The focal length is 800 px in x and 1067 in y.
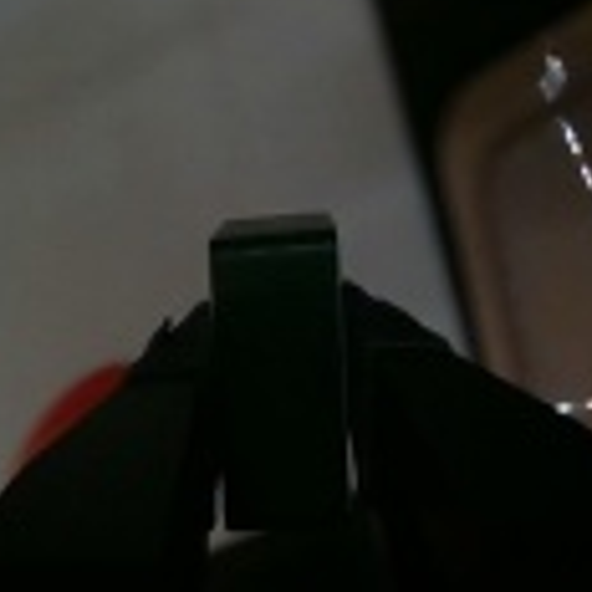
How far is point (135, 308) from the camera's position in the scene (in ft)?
0.80

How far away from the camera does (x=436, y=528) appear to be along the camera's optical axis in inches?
3.77

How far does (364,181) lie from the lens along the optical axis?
23.4 centimetres

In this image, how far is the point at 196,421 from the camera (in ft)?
0.34

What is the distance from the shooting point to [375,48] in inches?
9.07

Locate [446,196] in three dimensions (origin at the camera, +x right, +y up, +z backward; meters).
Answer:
(0.043, 0.022, -0.234)

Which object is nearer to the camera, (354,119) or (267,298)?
(267,298)

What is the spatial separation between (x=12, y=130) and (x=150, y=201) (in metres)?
0.05

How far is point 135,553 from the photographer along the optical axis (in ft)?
0.25

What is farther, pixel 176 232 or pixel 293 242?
pixel 176 232

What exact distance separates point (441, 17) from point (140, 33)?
8.8 centimetres

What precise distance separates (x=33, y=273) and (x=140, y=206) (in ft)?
0.12

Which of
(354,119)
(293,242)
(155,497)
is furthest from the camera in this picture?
(354,119)

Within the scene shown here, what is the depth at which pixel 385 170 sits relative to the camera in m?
0.23

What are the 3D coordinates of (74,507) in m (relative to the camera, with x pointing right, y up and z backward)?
(-0.023, -0.016, -0.082)

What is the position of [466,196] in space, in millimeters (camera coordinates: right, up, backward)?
(48, 21, -227)

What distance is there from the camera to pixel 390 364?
0.11m

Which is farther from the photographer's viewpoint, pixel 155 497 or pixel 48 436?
pixel 48 436

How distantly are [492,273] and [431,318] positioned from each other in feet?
0.07

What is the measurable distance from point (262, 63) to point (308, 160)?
2.5cm

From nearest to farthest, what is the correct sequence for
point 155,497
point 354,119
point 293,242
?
1. point 155,497
2. point 293,242
3. point 354,119

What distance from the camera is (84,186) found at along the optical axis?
0.789 feet

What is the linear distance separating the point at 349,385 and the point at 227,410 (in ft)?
0.07
